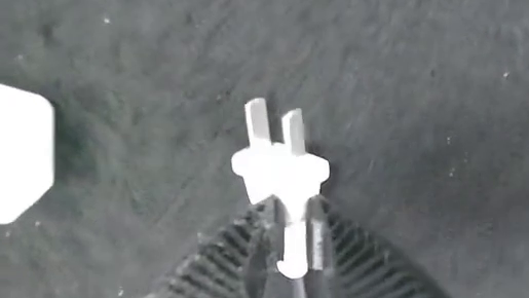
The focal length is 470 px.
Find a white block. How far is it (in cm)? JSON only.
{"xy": [21, 150], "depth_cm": 11.9}
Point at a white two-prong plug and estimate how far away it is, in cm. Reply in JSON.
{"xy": [280, 165], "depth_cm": 11.8}
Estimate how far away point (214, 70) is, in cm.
11.7
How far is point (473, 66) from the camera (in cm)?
11.5
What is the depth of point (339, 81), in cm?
11.8
